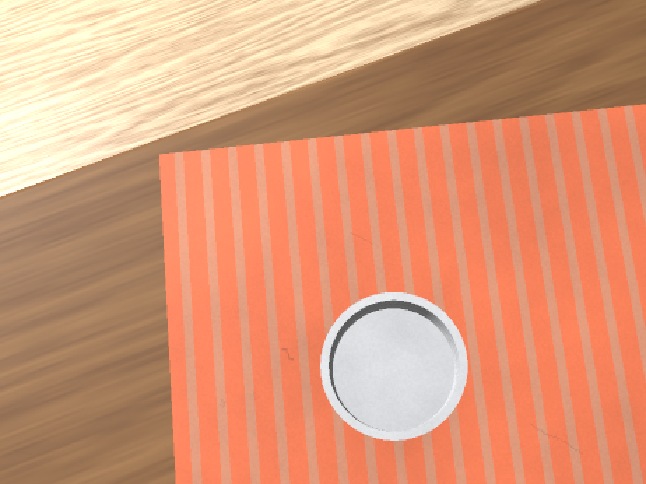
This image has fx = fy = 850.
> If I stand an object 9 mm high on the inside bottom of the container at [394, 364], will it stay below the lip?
Yep
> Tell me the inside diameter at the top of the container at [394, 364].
41 mm
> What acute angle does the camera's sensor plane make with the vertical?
76°
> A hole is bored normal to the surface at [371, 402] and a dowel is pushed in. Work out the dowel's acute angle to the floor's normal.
0°
